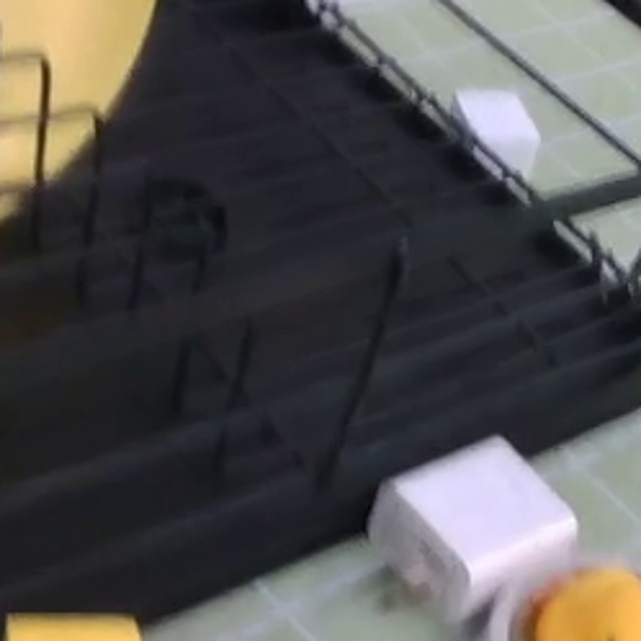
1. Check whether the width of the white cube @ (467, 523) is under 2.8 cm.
no
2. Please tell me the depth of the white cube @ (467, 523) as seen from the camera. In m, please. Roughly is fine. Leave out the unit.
0.53
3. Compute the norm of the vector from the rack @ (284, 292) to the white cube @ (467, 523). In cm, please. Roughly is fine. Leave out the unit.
14
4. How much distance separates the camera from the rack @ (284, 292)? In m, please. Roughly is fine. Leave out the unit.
0.42
